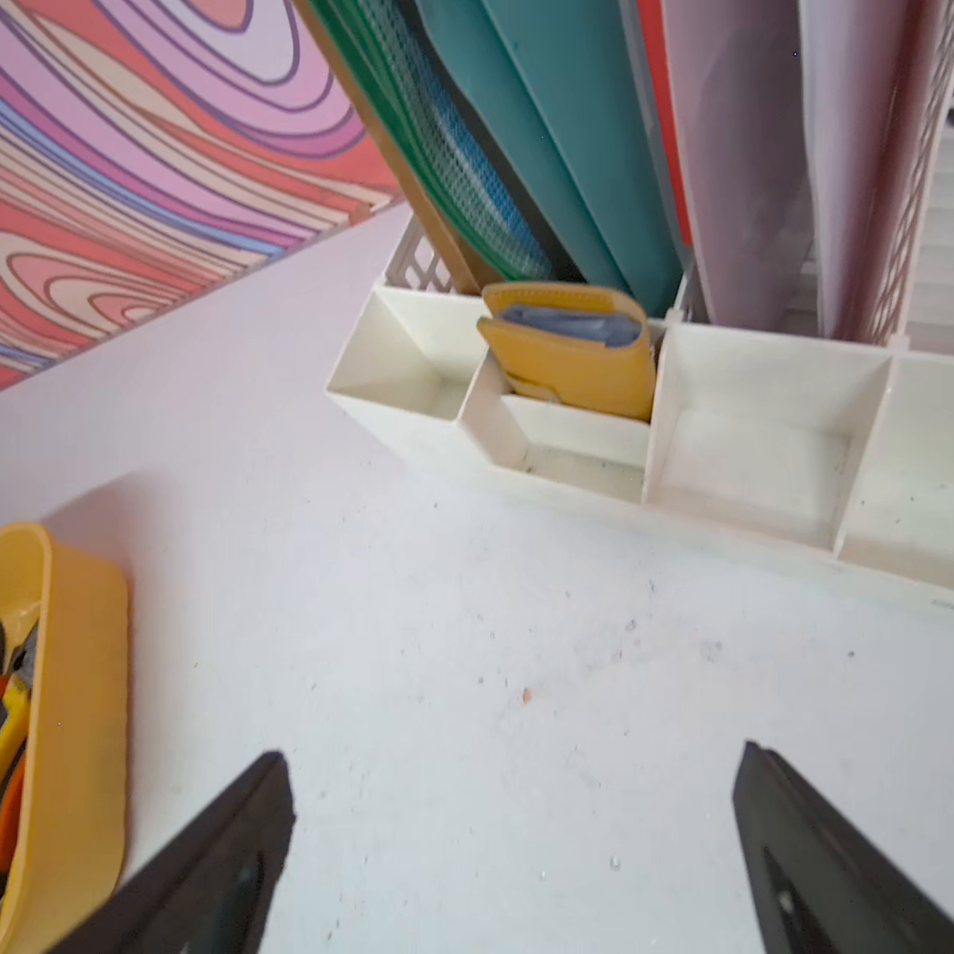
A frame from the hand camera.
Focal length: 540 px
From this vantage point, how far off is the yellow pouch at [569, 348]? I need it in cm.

21.4 centimetres

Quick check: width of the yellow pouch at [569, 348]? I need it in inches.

2.9 inches

